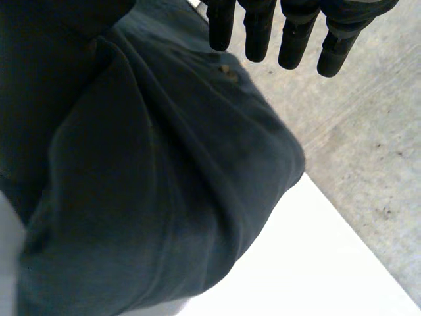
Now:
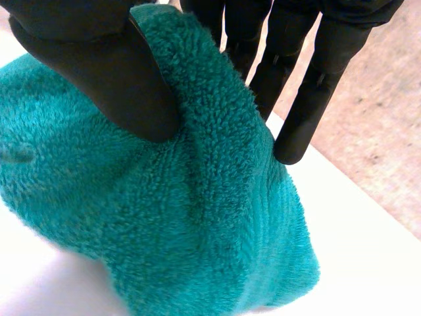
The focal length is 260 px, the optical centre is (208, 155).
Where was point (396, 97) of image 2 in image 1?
[419, 148]
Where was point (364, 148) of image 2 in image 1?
[377, 199]
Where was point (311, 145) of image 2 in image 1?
[316, 186]
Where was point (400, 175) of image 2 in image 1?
[415, 237]
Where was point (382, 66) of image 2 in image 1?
[407, 113]
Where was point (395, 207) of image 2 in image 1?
[405, 274]
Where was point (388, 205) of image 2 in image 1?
[396, 270]
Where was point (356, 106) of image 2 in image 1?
[372, 152]
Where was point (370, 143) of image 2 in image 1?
[383, 195]
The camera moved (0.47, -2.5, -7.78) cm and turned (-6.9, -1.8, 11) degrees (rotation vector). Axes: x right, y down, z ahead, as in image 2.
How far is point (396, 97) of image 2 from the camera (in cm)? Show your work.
Match in image 1: (419, 148)
Lens distortion: small
Corrected for the turn = (419, 148) rotated by (6.9, 1.8, -11) degrees = (429, 73)
Disparity in x = 429 - 396 = 33 px
Pixels from centre = 429 - 208 = 221 px
Depth = (focal length · move right - pixels from centre · move ahead) / disparity = (260 · 0.47 - 221 · (-7.78)) / 33 = (122.2 - (-1719.38)) / 33 = 1841.58 / 33 = 55.8 cm
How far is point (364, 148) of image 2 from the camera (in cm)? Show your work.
Match in image 1: (377, 199)
Lens distortion: small
Corrected for the turn = (377, 199) rotated by (6.9, 1.8, -11) degrees = (390, 134)
Disparity in x = 390 - 364 = 26 px
Pixels from centre = 390 - 208 = 182 px
Depth = (focal length · move right - pixels from centre · move ahead) / disparity = (260 · 0.47 - 182 · (-7.78)) / 26 = (122.2 - (-1415.96)) / 26 = 1538.16 / 26 = 59.2 cm
